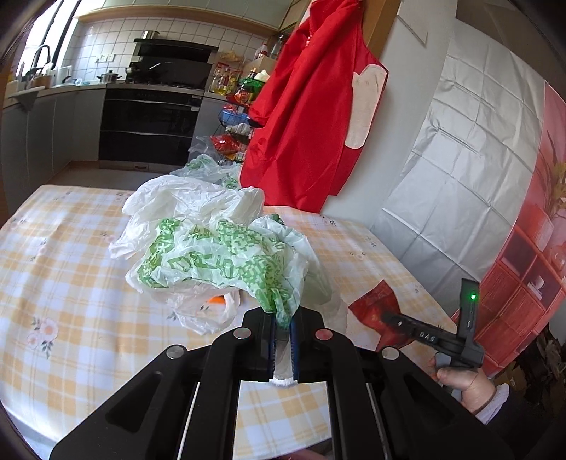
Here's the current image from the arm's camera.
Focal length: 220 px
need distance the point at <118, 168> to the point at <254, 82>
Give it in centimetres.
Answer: 139.8 centimetres or so.
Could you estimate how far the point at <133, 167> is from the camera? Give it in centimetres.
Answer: I'd estimate 154.8 centimetres.
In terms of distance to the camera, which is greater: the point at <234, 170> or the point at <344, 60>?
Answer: Probably the point at <234, 170>.
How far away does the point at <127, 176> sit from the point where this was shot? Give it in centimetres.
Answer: Approximately 144.2 centimetres.
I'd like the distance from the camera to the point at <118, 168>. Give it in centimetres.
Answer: 147.2 centimetres or so.
